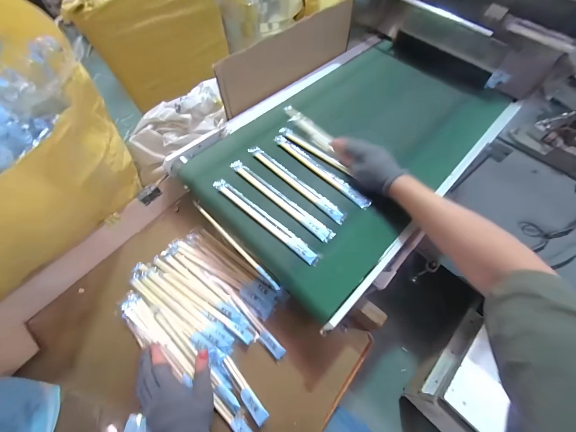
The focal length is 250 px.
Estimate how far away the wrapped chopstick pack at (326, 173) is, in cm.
47.5
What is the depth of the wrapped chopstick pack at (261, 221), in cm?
42.0
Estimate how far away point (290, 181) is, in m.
0.46
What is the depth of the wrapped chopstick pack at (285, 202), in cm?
44.0
